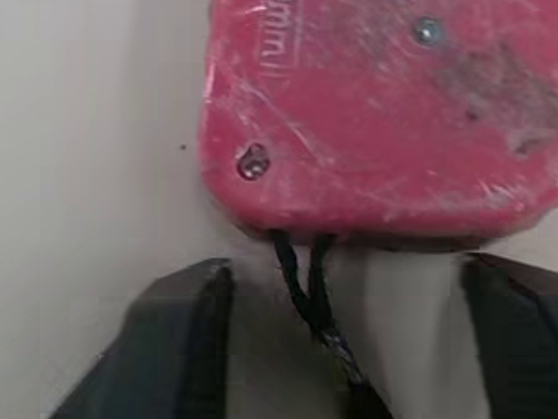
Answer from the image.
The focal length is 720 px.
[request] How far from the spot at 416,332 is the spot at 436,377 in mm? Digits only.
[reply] 7
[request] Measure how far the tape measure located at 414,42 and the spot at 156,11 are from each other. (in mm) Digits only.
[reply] 43
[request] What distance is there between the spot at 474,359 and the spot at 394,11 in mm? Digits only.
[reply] 49
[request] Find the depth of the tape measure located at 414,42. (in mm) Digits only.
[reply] 97
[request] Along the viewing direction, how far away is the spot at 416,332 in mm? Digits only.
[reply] 101
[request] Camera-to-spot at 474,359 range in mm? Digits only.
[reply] 100
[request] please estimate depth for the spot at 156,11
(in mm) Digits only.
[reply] 116
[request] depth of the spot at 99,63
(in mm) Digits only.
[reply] 112
